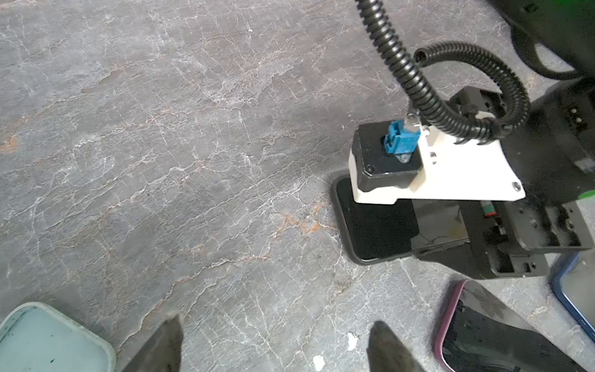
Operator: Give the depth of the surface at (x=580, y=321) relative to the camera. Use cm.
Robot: Depth: 29 cm.
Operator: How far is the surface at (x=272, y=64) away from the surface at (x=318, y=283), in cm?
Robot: About 21 cm.
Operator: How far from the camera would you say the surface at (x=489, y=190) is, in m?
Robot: The camera is 0.17 m from the surface at (x=489, y=190).
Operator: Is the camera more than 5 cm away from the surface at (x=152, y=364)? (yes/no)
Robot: Yes.
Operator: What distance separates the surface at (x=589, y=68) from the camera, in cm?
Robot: I'd say 13 cm.
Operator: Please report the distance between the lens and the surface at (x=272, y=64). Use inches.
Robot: The camera is 12 in from the surface at (x=272, y=64).
